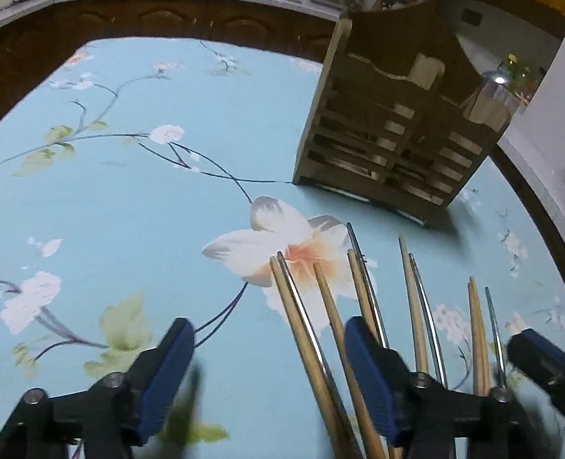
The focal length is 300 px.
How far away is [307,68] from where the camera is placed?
45.8cm

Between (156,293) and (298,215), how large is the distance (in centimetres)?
11.6

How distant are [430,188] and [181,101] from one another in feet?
0.86

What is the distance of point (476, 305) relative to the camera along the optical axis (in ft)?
0.71

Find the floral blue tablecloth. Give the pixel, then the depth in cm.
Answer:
[87,218], 17.0 cm

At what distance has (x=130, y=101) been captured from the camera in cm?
27.1

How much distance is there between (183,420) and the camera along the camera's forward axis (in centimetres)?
11.5

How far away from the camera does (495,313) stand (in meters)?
0.22

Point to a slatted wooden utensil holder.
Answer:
(397, 140)

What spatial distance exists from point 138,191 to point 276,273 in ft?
0.38

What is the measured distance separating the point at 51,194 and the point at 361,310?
23.6 cm

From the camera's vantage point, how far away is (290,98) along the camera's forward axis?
359 millimetres

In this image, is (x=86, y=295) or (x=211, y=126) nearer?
(x=86, y=295)

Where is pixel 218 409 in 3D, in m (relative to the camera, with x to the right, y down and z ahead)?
(-0.030, 0.087, 0.123)

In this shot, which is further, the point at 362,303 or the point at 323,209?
the point at 323,209

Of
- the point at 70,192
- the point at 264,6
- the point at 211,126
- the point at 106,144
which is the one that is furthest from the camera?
the point at 264,6

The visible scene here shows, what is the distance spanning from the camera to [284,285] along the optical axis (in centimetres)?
18.0

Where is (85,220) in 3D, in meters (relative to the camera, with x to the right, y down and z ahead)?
(-0.131, -0.008, 0.169)

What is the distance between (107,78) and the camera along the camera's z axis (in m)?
0.30
